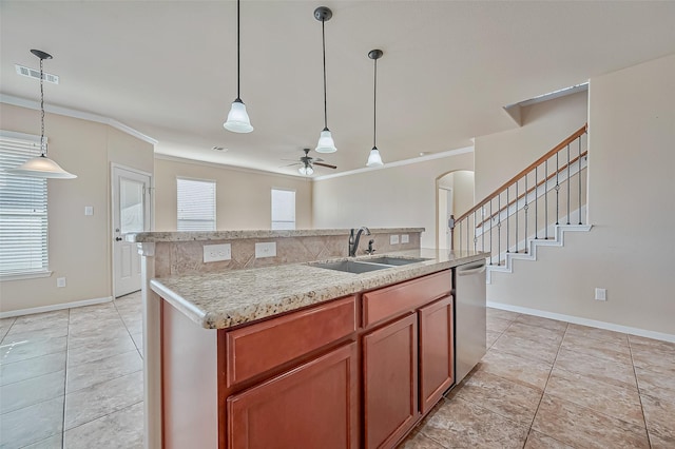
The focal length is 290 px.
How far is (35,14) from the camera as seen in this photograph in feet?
7.00

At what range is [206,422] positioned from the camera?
865 millimetres

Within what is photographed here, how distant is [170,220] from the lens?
6543 millimetres

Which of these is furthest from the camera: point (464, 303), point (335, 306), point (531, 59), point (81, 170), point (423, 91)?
point (81, 170)

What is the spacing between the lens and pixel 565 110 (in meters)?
4.12

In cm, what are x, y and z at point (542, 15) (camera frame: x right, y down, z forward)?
(154, -157, 216)

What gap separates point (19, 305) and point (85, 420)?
3108 mm

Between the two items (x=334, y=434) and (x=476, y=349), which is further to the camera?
(x=476, y=349)

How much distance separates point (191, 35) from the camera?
237 cm

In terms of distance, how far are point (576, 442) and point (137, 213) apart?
5.91 m

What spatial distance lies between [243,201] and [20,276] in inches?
179

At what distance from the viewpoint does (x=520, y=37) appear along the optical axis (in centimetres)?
242

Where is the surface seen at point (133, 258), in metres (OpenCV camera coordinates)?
(-3.32, 0.56, 4.69)

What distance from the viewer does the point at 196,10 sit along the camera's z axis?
2096 mm

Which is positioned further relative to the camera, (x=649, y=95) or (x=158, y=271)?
(x=649, y=95)

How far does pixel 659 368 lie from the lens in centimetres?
221

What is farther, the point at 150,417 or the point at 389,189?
the point at 389,189

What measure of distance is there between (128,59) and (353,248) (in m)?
2.77

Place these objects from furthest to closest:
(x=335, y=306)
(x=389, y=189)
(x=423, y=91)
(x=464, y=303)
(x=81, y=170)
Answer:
1. (x=389, y=189)
2. (x=81, y=170)
3. (x=423, y=91)
4. (x=464, y=303)
5. (x=335, y=306)

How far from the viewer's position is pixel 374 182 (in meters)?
7.49

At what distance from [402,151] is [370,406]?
539 centimetres

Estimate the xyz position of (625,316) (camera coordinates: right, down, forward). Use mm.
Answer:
(2963, 948, 2959)

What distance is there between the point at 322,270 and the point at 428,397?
0.96 m
